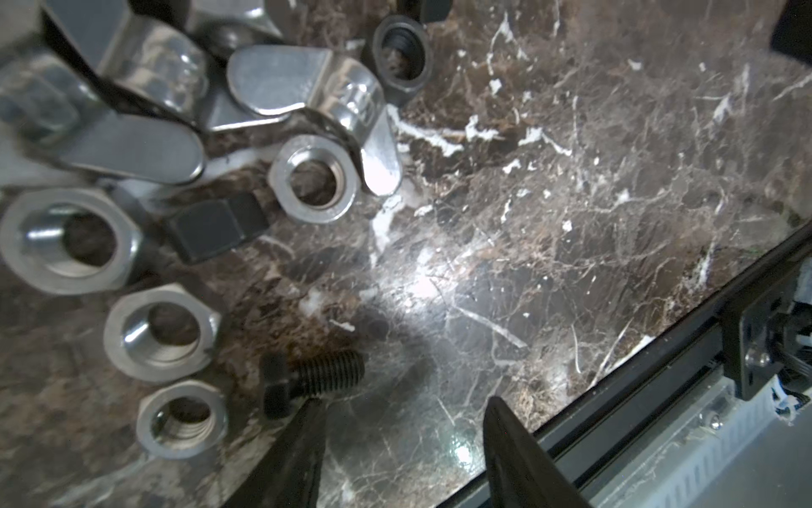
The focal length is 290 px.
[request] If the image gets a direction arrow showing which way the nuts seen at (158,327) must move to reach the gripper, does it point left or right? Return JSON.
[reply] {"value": "right"}
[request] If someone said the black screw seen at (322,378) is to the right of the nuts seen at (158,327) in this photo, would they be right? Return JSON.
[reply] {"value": "yes"}
